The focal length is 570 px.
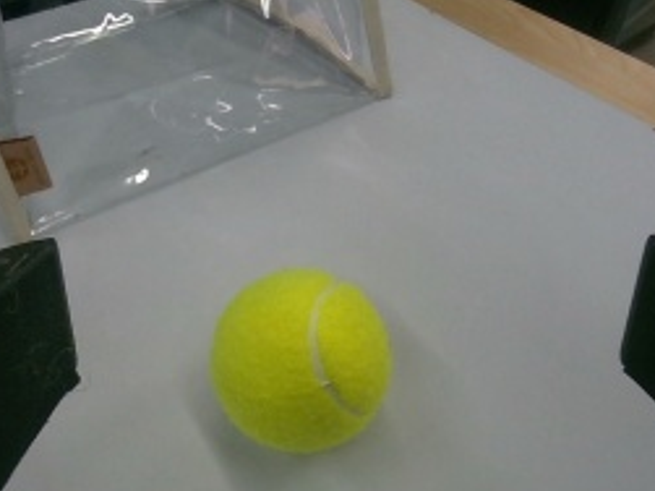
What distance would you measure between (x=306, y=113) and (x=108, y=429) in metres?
0.23

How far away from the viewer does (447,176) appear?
0.33 meters

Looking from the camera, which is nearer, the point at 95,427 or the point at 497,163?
the point at 95,427

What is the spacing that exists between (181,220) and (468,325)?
0.521ft

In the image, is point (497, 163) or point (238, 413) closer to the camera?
point (238, 413)

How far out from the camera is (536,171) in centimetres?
32.9

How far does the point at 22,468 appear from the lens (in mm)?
211

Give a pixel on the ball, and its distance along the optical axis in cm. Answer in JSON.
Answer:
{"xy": [301, 356], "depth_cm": 17.9}

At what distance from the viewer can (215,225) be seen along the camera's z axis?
0.990 ft

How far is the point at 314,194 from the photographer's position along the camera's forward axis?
1.044 feet

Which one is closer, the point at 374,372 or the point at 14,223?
the point at 374,372

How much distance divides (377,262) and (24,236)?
183 mm

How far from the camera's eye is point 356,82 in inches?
15.52

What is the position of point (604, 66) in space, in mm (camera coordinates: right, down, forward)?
(204, -132, 431)

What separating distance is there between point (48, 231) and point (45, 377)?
9.89 inches

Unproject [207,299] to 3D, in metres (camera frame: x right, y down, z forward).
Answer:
(-0.057, 0.026, 0.268)

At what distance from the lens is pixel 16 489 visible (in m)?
0.21

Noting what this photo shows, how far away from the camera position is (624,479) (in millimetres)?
209
